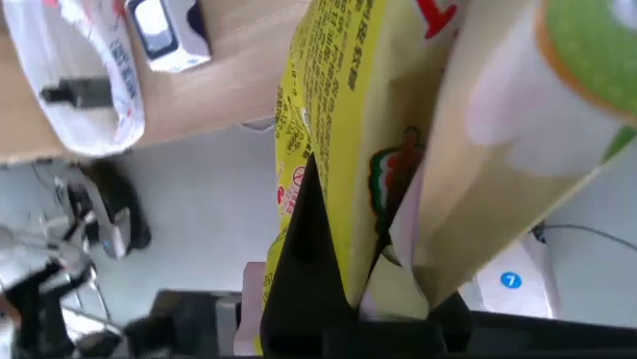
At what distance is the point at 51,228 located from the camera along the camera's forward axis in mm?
2506

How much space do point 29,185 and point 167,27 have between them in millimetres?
2959

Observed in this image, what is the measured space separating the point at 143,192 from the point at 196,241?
1.677ft

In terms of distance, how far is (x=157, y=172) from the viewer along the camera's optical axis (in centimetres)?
192.3

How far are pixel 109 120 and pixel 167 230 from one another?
1.429 metres

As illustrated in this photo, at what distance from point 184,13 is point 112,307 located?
2.936 m

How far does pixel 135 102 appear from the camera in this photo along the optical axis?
25.03 inches

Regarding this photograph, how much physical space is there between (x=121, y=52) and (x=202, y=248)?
1406mm

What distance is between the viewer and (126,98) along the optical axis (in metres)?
0.613

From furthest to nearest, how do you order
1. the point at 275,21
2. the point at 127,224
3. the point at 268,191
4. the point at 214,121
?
the point at 127,224
the point at 268,191
the point at 214,121
the point at 275,21

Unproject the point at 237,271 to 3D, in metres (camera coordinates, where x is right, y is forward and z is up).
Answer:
(-0.420, 1.741, -0.475)

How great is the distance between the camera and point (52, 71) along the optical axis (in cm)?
64.4

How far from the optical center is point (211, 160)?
1646 millimetres

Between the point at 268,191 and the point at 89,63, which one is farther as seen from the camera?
the point at 268,191

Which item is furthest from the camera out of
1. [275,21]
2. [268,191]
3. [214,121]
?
[268,191]

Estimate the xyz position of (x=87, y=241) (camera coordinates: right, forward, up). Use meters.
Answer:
(-1.422, 2.043, -0.381)

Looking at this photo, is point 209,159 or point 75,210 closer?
point 209,159

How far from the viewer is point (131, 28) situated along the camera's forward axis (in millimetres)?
621

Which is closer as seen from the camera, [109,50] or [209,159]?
[109,50]

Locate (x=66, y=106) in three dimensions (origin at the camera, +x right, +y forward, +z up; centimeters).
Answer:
(-49.7, 65.3, 14.3)

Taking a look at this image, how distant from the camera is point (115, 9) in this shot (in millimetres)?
604

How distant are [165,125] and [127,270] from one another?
219.8 cm

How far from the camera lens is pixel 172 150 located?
1803 mm
